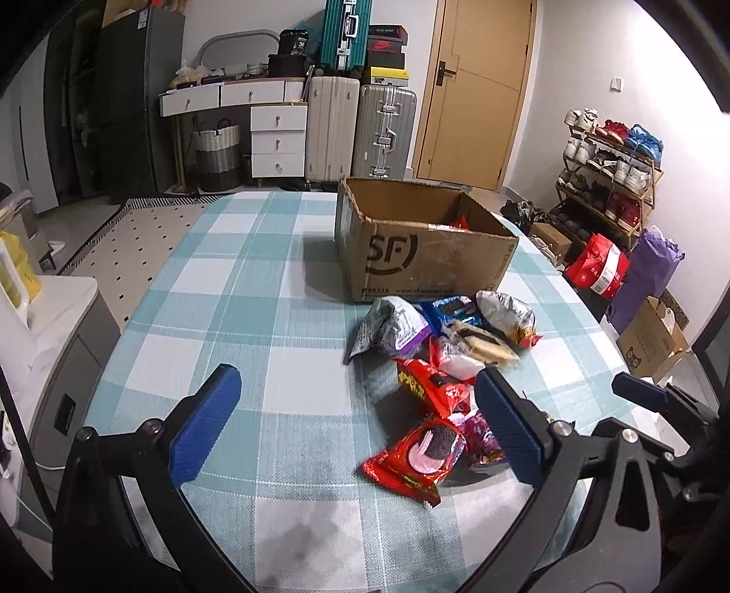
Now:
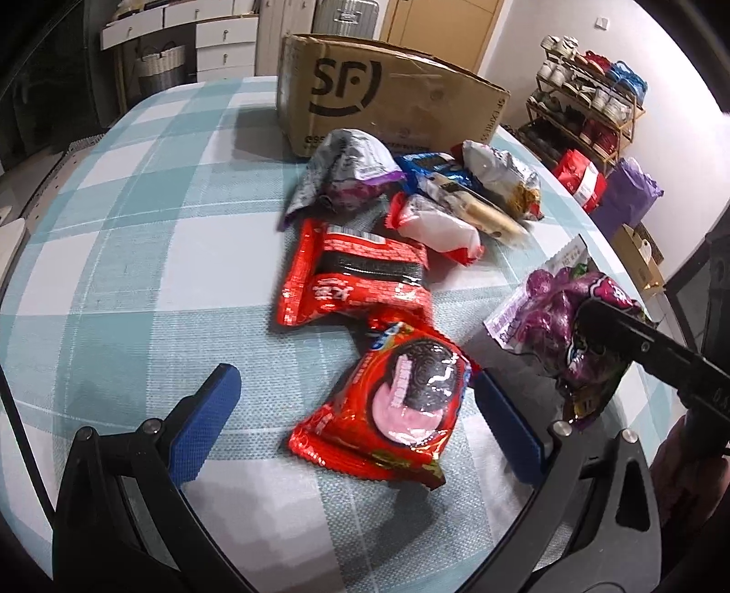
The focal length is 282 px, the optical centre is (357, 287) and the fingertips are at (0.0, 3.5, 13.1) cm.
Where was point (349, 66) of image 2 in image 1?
[394, 239]
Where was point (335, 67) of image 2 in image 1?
[384, 241]
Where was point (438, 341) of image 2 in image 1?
[449, 426]
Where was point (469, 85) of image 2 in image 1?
[484, 241]
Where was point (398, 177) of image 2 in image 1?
[425, 334]
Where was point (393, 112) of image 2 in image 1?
[426, 268]
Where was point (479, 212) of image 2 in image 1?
[481, 351]
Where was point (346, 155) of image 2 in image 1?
[390, 325]
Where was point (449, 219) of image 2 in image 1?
[462, 359]
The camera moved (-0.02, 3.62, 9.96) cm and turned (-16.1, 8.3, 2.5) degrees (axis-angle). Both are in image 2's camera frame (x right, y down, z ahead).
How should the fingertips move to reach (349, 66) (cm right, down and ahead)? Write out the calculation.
Match in image 1: (394, 239)
Lens distortion: too large to triangulate
Depth ≈ 15.9 cm
Right of the camera ≈ -0.6 cm
Down from the camera ≈ -16.2 cm
Offset = (right, down, depth) − fingertips = (-0.6, -16.2, 15.9) − (0.0, 3.5, 13.1) = (-0.6, -19.7, 2.8) cm
Is that point where the fingertips would close? no
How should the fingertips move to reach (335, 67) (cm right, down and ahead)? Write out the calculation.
Match in image 1: (384, 241)
Lens distortion: too large to triangulate
Depth ≈ 15.8 cm
Right of the camera ≈ -1.6 cm
Down from the camera ≈ -16.0 cm
Offset = (right, down, depth) − fingertips = (-1.6, -16.0, 15.8) − (0.0, 3.5, 13.1) = (-1.6, -19.5, 2.7) cm
Is that point where the fingertips would close? no
